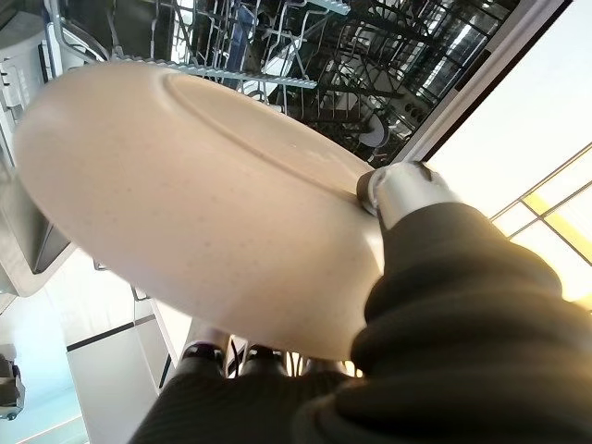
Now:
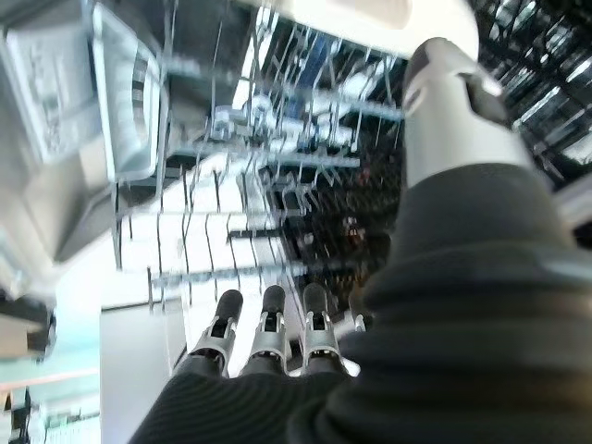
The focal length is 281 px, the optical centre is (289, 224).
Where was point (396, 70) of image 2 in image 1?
[304, 50]
